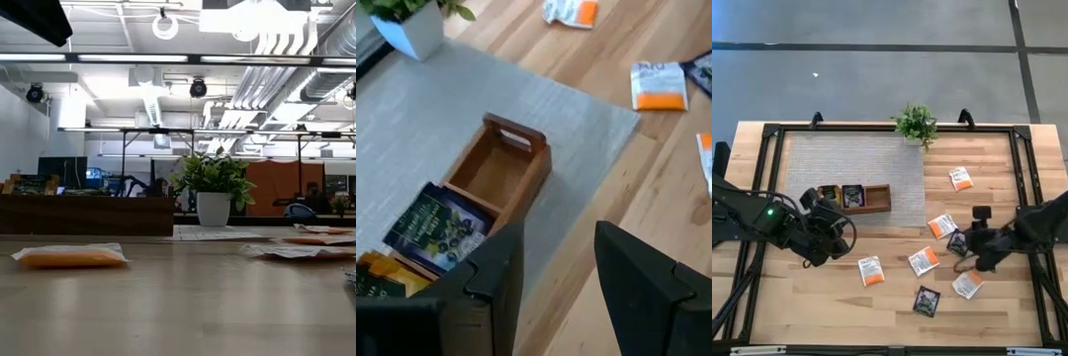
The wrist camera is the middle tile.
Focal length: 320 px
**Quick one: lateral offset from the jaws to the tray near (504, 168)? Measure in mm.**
left by 47 mm

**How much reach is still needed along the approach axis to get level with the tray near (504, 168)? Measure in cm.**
24.7 cm

